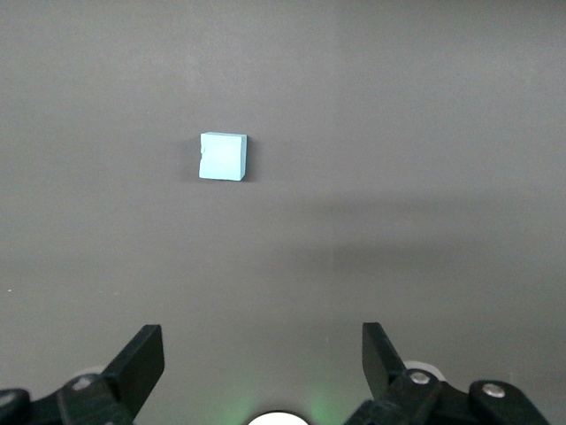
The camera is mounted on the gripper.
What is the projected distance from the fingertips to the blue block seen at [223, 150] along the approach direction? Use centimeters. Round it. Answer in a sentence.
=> The forward distance from the fingertips along the gripper's pointing direction to the blue block seen at [223, 150] is 33 cm.
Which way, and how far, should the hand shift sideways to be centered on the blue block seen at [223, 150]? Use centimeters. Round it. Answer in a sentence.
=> The off-center distance of the blue block seen at [223, 150] from the gripper centerline is 8 cm to the left.
